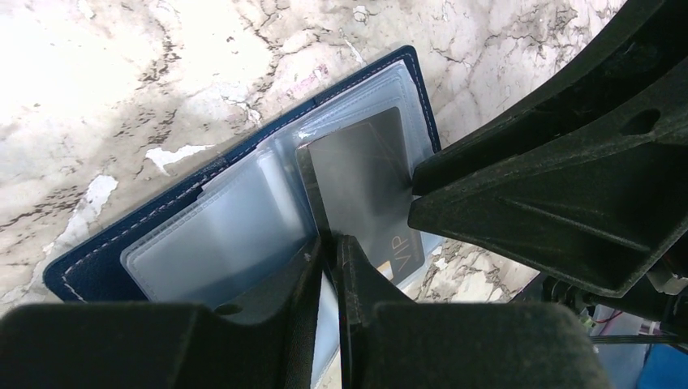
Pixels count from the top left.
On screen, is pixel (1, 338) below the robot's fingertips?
yep
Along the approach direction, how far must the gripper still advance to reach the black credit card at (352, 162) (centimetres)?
approx. 2.7 centimetres
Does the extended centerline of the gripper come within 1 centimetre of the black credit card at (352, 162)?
nope
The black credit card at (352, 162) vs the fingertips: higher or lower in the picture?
higher
